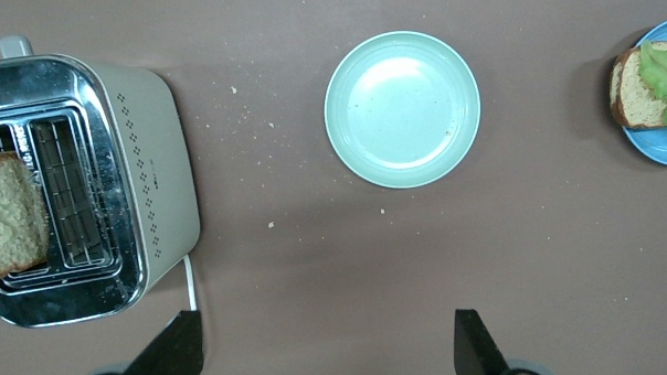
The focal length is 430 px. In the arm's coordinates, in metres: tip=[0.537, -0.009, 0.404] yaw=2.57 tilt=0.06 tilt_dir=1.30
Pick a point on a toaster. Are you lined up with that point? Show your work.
Toaster: pixel (94, 129)
Where the gripper would land: (343, 160)
Offset right in the picture ≈ -0.219 m
Offset up in the picture ≈ 0.058 m
Picture right, in the arm's axes = (cos(yaw), sin(yaw)) = (cos(2.57), sin(2.57)) = (-0.841, 0.541)
Picture up, in the arm's axes = (-sin(yaw), cos(yaw)) = (-0.541, -0.841)
Move = offset right × picture right + offset up × picture up = -0.219 × (-0.841, 0.541) + 0.058 × (-0.541, -0.841) = (0.153, -0.167) m
Target = tip + move = (0.537, -0.009) + (0.153, -0.167) = (0.690, -0.176) m
Distance to move = √(0.153² + (-0.167)²) = 0.226 m
Lined up (within 0.02 m)? 0.226 ≥ 0.02, so no
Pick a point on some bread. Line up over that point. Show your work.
Bread: pixel (23, 212)
Where the gripper would land: (343, 160)
Offset right in the picture ≈ -0.293 m
Offset up in the picture ≈ -0.017 m
Picture right, in the arm's axes = (cos(yaw), sin(yaw)) = (cos(2.57), sin(2.57)) = (-0.841, 0.541)
Picture up, in the arm's axes = (-sin(yaw), cos(yaw)) = (-0.541, -0.841)
Move = offset right × picture right + offset up × picture up = -0.293 × (-0.841, 0.541) + (-0.017) × (-0.541, -0.841) = (0.256, -0.144) m
Target = tip + move = (0.537, -0.009) + (0.256, -0.144) = (0.793, -0.153) m
Distance to move = √(0.256² + (-0.144)²) = 0.294 m
Lined up to begin with (within 0.02 m)? 0.294 ≥ 0.02, so no
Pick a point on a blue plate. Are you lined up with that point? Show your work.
Blue plate: pixel (403, 103)
Where the gripper would land: (343, 160)
Offset right in the picture ≈ 0.080 m
Offset up in the picture ≈ 0.072 m
Picture right, in the arm's axes = (cos(yaw), sin(yaw)) = (cos(2.57), sin(2.57)) = (-0.841, 0.541)
Picture up, in the arm's axes = (-sin(yaw), cos(yaw)) = (-0.541, -0.841)
Move = offset right × picture right + offset up × picture up = 0.080 × (-0.841, 0.541) + 0.072 × (-0.541, -0.841) = (-0.106, -0.017) m
Target = tip + move = (0.537, -0.009) + (-0.106, -0.017) = (0.431, -0.026) m
Distance to move = √((-0.106)² + (-0.017)²) = 0.107 m
Lined up (within 0.02 m)? 0.107 ≥ 0.02, so no
